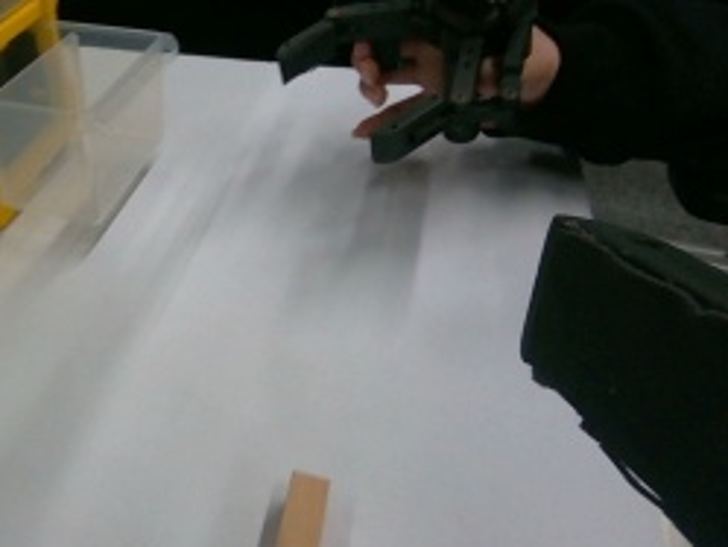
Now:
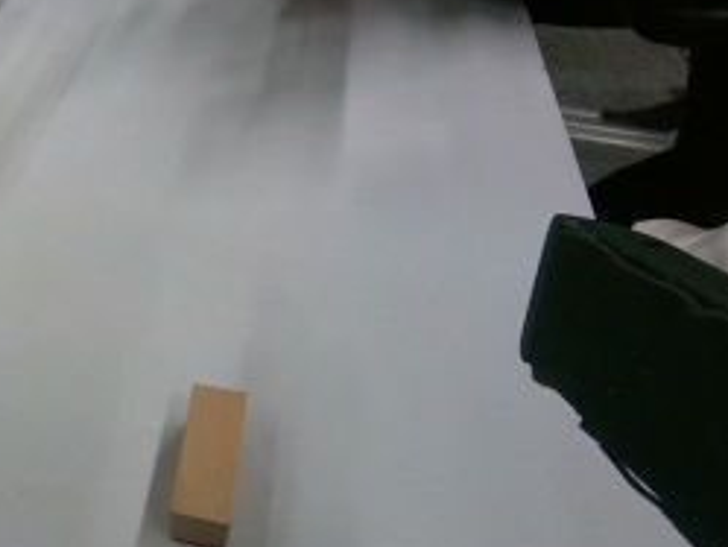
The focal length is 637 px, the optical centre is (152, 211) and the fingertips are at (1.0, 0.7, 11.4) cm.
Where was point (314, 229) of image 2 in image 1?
[389, 359]
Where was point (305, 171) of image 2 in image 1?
[383, 311]
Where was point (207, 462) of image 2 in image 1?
[300, 528]
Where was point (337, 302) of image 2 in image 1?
[406, 418]
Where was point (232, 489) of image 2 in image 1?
out of view
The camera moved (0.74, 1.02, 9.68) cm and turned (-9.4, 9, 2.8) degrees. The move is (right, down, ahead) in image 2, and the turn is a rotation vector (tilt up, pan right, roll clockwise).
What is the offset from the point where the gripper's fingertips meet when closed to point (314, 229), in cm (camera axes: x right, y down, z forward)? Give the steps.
Same point in image 1: (389, 359)
Lens distortion: small, but there's too little parallax to triangulate reliably
Depth ~ 24.7 cm
Right of the camera = (x - centre x) * depth / focal length = (314 - 152) * 24.7 / 637 = 6.3 cm
Down from the camera = (y - centre y) * depth / focal length = (229 - 211) * 24.7 / 637 = 0.7 cm
From the fingertips = (right, down, depth) - fingertips = (6.3, 0.7, 24.7) - (1.0, 0.7, 11.4) = (5.3, 0.0, 13.3) cm
Would closing now pinch that exact spot? no
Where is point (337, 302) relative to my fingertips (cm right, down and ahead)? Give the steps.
Same point in image 1: (406, 418)
Lens distortion: small
Without the rotation = (406, 418) rotated by (9.4, -9, -2.8) degrees = (295, 291)
Parallax in x = 295 - 337 = -42 px
Pixels from centre = 295 - 152 = 143 px
Depth = (focal length * move right - pixels from centre * move ahead) / parallax = (637 * 0.74 - 143 * 9.68) / (-42) = (471.38 - 1384.24) / (-42) = -912.86 / (-42) = 21.7 cm
Right of the camera = (x - centre x) * depth / focal length = (337 - 152) * 21.7 / 637 = 6.3 cm
Down from the camera = (y - centre y) * depth / focal length = (302 - 211) * 21.7 / 637 = 3.1 cm
From the fingertips = (right, down, depth) - fingertips = (6.3, 3.1, 21.7) - (1.0, 0.7, 11.4) = (5.3, 2.4, 10.3) cm
Would closing now pinch that exact spot? no
